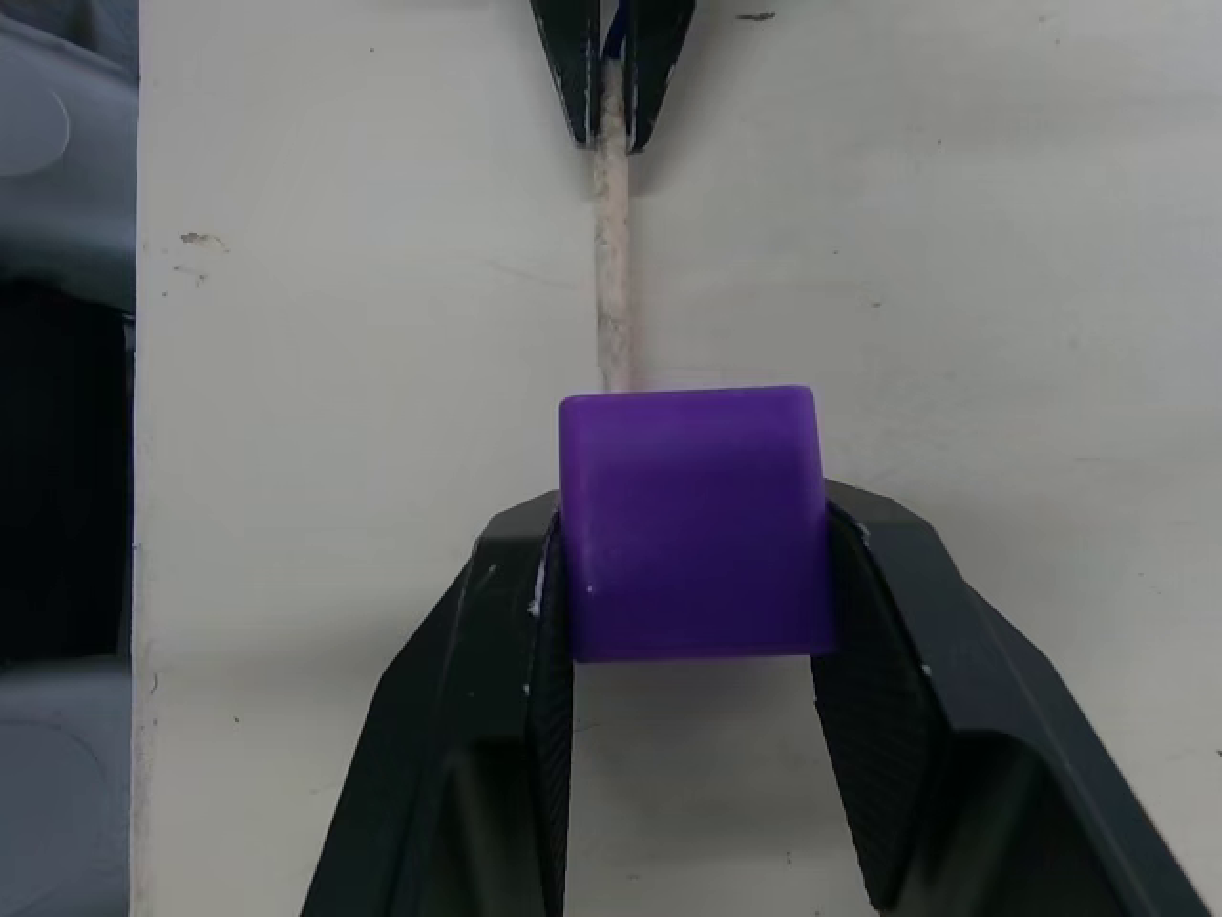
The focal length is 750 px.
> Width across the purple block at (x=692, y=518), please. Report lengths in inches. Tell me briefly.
I'd estimate 1.1 inches.
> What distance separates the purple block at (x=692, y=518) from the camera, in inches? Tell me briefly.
Its depth is about 3.1 inches.
